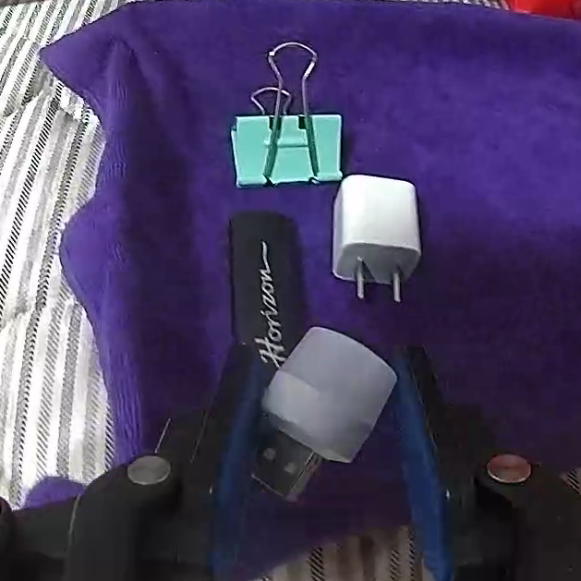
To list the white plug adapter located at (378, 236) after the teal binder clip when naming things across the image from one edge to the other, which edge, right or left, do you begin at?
Left
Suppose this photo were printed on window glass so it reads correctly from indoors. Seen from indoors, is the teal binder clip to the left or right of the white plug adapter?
Left
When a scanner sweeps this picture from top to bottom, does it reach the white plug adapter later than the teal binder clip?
Yes
